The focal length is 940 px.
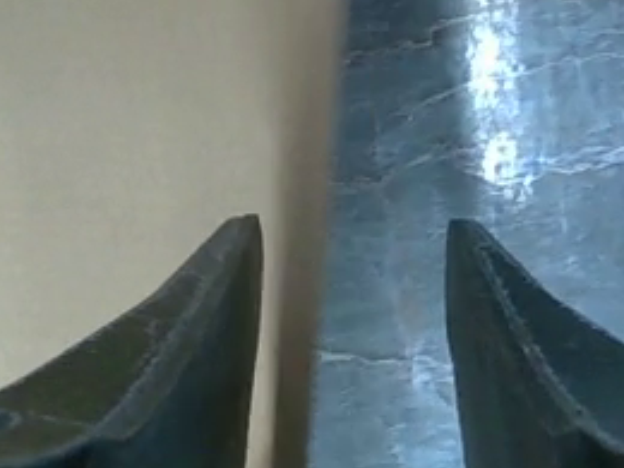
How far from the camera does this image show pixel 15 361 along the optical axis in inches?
7.36

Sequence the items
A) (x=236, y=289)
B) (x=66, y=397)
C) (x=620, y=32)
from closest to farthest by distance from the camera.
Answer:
(x=66, y=397), (x=236, y=289), (x=620, y=32)

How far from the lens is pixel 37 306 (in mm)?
183

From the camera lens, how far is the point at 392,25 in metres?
0.166

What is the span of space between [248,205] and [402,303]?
0.036 meters

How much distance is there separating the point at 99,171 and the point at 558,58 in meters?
0.086

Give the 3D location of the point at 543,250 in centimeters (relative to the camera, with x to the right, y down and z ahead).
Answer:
(4.4, 0.3, 17.9)

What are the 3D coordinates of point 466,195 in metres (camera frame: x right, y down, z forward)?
(0.029, -0.007, 0.176)

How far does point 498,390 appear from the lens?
9.8cm

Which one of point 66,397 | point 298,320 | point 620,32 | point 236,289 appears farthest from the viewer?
point 298,320

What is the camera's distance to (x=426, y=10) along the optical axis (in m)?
0.165

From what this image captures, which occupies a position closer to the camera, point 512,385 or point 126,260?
point 512,385

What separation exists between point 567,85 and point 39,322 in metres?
0.109

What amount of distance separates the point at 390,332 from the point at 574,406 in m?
0.108

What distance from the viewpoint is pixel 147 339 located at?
0.324ft

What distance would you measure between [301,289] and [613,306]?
61 millimetres

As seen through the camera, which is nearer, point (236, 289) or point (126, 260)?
point (236, 289)

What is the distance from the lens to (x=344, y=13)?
0.543 ft

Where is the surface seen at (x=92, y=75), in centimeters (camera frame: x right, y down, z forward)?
(-3.9, -2.8, 16.8)

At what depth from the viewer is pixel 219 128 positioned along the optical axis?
171mm

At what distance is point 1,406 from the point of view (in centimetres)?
8.3

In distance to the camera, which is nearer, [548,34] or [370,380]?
[548,34]

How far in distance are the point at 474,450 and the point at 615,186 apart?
0.076 metres
